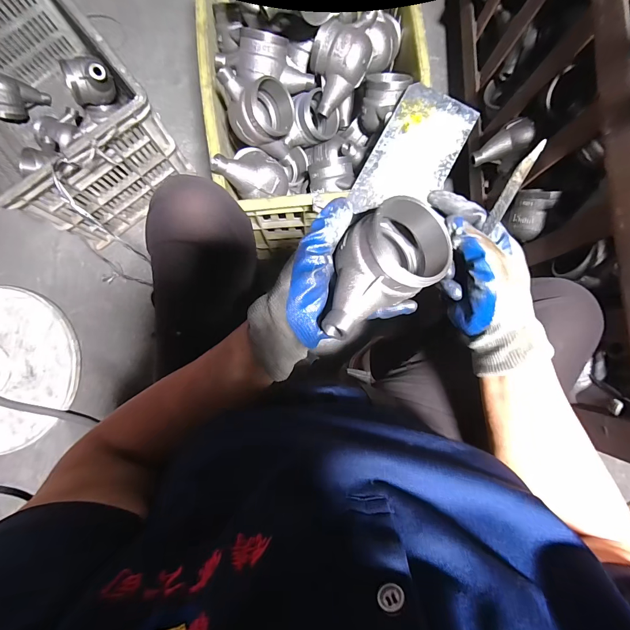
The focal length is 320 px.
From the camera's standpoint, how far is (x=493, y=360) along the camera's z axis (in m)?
0.290

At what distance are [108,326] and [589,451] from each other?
0.901 meters

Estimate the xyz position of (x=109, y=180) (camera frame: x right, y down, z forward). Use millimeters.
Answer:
(-410, -268, 639)

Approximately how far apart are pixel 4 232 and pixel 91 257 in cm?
22.3

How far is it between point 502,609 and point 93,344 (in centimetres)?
88.4

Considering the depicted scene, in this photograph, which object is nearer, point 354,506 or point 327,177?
point 354,506

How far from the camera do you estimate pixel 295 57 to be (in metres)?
0.549

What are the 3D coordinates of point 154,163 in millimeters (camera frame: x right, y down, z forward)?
(-341, -321, 680)

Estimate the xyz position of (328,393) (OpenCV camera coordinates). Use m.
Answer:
(0.013, 0.075, 0.307)

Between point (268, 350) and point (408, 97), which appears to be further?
point (408, 97)

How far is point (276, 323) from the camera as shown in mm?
274

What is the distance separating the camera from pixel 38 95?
2.501 feet

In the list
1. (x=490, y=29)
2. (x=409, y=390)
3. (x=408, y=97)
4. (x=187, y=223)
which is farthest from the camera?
(x=490, y=29)

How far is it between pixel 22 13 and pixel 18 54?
0.086m

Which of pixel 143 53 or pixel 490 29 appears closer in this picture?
pixel 490 29

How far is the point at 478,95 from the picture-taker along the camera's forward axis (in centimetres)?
67.8

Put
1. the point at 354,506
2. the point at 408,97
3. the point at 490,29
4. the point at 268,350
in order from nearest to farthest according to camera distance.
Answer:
the point at 354,506 < the point at 268,350 < the point at 408,97 < the point at 490,29

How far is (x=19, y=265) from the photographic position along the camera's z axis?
30.71 inches

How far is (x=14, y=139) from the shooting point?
746mm

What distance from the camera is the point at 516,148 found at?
552mm

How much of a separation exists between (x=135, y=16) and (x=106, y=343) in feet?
2.882

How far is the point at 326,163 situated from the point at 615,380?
523 millimetres

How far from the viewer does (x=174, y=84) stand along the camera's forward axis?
0.823 metres
